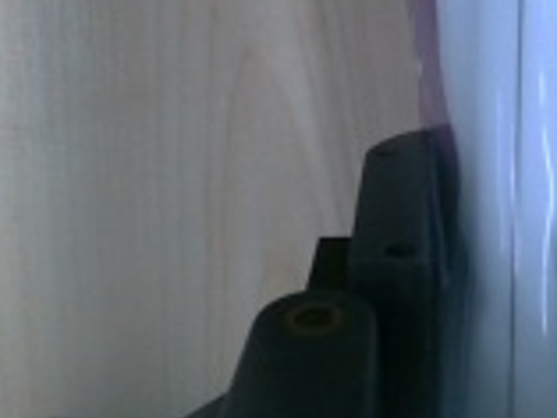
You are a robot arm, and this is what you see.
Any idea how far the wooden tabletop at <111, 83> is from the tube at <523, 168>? 10.7 centimeters
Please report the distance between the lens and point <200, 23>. 16.2 centimeters
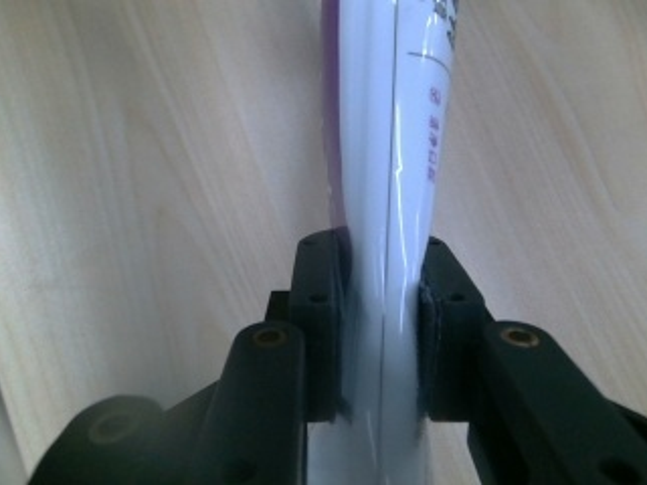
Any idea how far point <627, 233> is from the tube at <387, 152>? 13.9 centimeters
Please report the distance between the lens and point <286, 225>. 15.9 centimeters
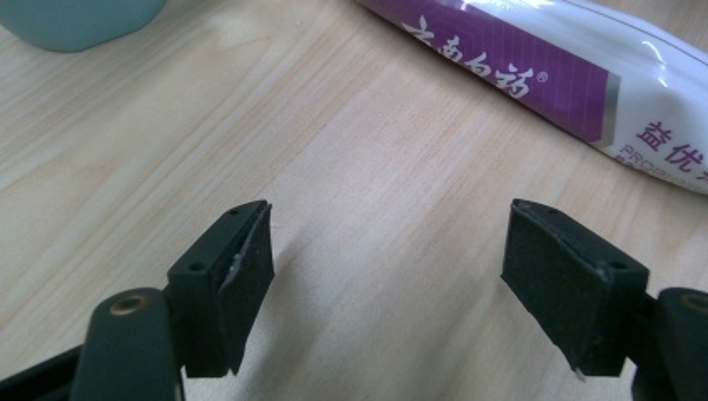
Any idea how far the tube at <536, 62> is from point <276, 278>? 11.3 centimeters
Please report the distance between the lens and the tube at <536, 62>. 12.2 centimeters
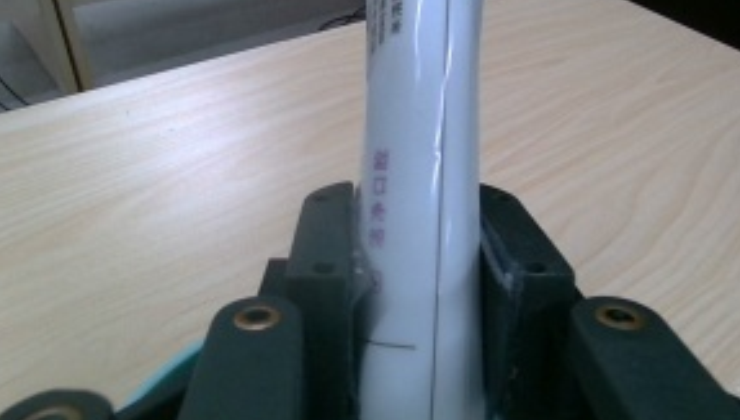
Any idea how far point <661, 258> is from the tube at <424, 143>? 22.9 centimeters
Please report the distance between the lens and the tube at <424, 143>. 8.4 centimeters
